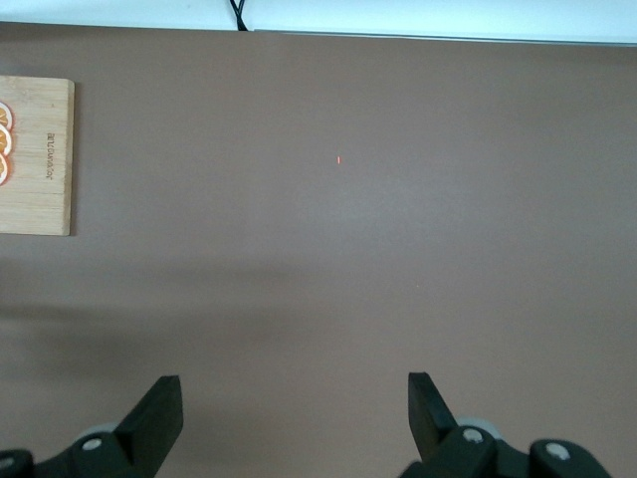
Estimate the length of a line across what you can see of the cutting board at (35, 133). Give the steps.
True size ≈ 23.4 cm
Edges: (32, 233), (37, 78)
Size in pixels = sqrt((37 - 32)^2 + (233 - 78)^2) = 155 px
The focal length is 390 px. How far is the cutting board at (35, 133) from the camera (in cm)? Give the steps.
Depth = focal length * true size / size in pixels = 390 * 23.4 / 155 = 58.9 cm
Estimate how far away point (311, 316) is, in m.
0.596
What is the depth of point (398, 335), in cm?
59.7
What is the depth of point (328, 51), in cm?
59.0
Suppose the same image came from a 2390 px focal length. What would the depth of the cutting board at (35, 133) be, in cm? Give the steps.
Depth = focal length * true size / size in pixels = 2390 * 23.4 / 155 = 360.8 cm
